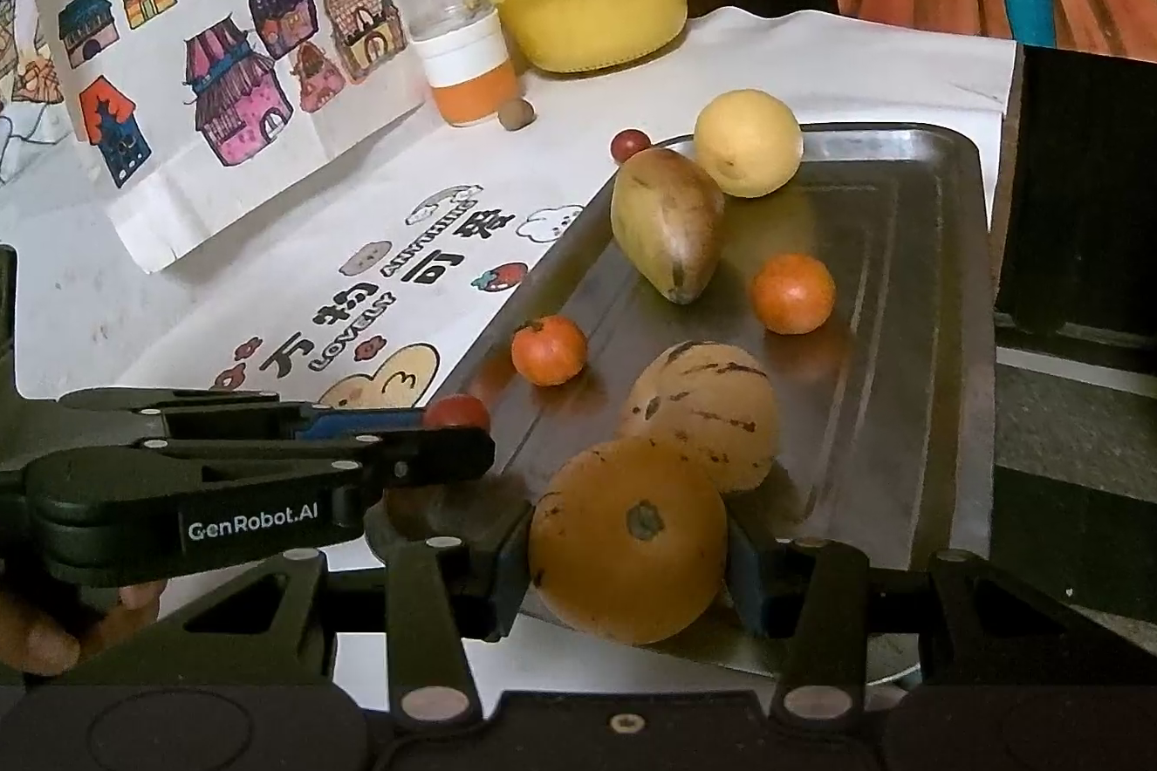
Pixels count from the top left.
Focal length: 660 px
For a 0.074 meters opening, is the orange fruit @ (792, 290) narrow enough? Return a boolean.
Answer:
True
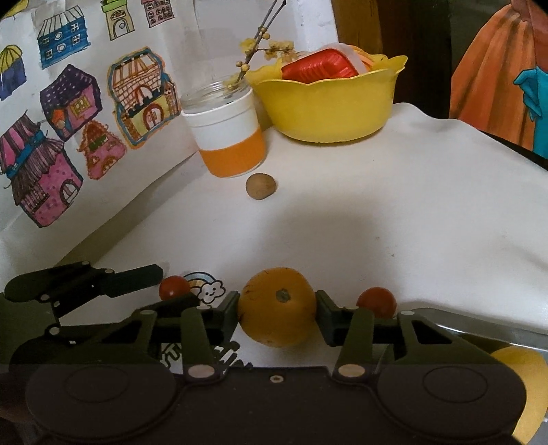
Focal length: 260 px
For a 0.04 meters opening, is the tan speckled round fruit @ (261, 186) narrow enough? Return a boolean.
Answer:
True
